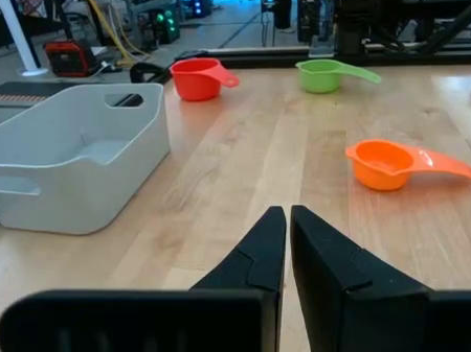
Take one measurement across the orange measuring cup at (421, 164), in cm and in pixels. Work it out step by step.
Real size ~ 11.4 cm
Edges: (353, 164), (467, 164)
Size in pixels = 467 - 353 = 114 px
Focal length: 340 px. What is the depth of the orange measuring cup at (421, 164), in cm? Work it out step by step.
Depth = focal length * real size / size in pixels = 340 * 11.4 / 114 = 34.0 cm
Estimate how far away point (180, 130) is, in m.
0.487
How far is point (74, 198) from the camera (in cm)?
28.6
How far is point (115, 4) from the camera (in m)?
3.846
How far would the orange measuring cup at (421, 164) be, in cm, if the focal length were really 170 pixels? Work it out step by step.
Depth = focal length * real size / size in pixels = 170 * 11.4 / 114 = 17.0 cm
